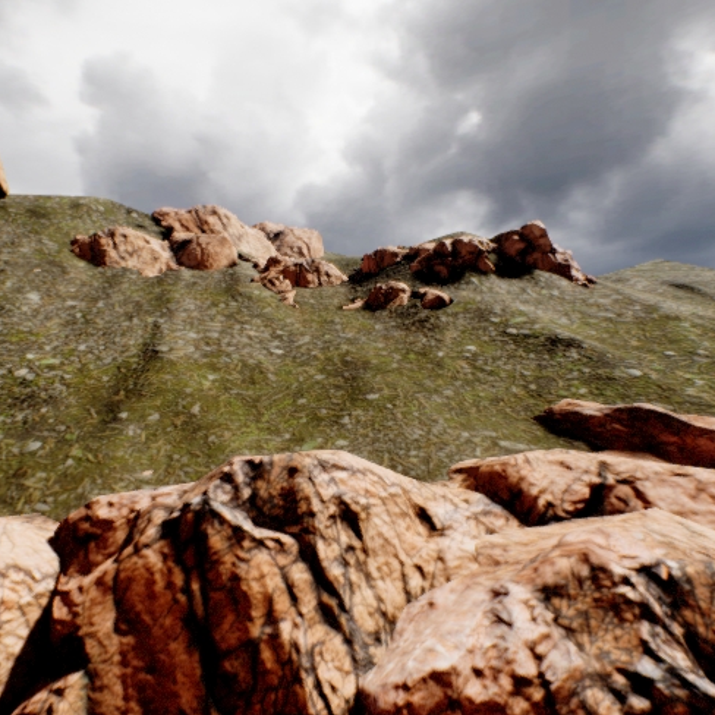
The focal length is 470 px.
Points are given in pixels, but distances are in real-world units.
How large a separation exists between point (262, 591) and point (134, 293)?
5331cm

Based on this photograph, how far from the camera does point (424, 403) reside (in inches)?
1551

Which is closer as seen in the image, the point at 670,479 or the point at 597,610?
the point at 597,610

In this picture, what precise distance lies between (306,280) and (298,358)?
1013 inches

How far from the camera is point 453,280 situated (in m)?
64.5

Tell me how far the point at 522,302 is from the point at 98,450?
163ft

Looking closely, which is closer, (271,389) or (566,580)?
(566,580)

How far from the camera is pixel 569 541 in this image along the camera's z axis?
20.2 meters

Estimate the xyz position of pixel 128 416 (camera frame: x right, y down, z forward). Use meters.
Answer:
(-18.88, 4.87, 37.43)

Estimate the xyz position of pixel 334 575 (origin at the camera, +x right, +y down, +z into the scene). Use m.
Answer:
(-0.97, 8.91, 19.12)

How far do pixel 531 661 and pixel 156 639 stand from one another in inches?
545

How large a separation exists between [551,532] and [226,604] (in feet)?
51.7

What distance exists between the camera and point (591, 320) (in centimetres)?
5520

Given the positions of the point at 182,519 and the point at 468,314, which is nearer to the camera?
the point at 182,519

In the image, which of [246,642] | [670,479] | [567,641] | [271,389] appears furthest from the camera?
[271,389]

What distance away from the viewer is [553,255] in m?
69.5

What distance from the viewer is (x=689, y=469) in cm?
2722

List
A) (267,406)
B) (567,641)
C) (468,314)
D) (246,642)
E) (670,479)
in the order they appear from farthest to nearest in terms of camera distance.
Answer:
(468,314)
(267,406)
(670,479)
(246,642)
(567,641)

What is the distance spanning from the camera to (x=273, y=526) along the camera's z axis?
820 inches

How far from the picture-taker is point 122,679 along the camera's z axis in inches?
686

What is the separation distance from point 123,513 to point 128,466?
10693mm

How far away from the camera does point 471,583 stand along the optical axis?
809 inches

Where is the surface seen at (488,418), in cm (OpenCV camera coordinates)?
(1035, 485, 3801)
